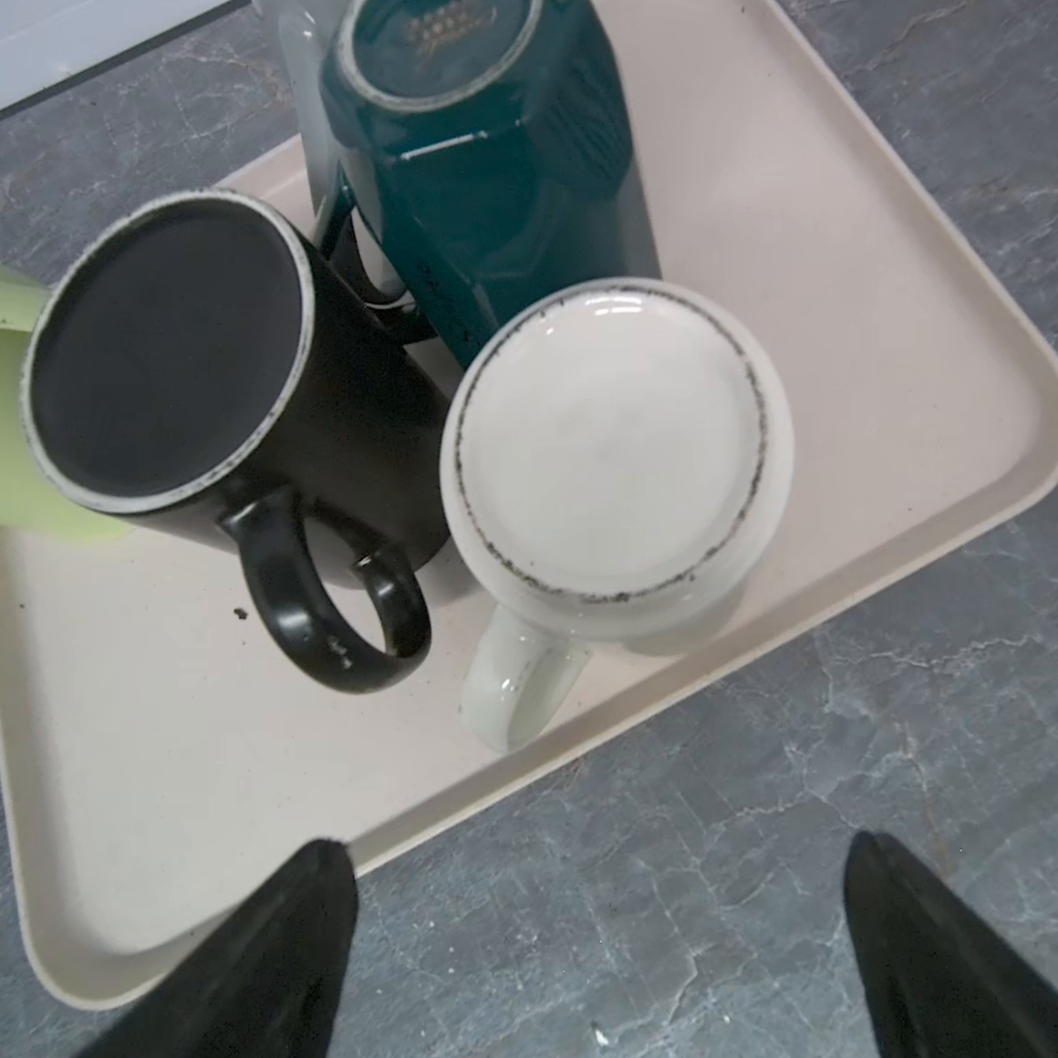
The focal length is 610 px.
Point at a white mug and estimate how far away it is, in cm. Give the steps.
Location: (619, 427)
Opposite edges: (485, 347), (679, 631)
Apparent size = √((679 − 485)² + (631 − 347)²) = 344 px
True size ≈ 7.6 cm
Distance = focal length × true size / apparent size = 610 × 7.6 / 344 = 13.5 cm
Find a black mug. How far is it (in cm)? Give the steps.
Location: (230, 409)
Opposite edges: (190, 538), (362, 305)
Apparent size = √((362 − 190)² + (538 − 305)²) = 290 px
True size ≈ 6.9 cm
Distance = focal length × true size / apparent size = 610 × 6.9 / 290 = 14.5 cm
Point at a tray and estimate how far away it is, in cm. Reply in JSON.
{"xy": [181, 758], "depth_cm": 22.3}
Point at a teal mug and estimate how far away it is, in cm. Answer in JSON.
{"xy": [467, 81], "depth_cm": 12.6}
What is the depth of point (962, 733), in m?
0.18
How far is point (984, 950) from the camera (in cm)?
6.8
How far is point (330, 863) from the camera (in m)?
0.09
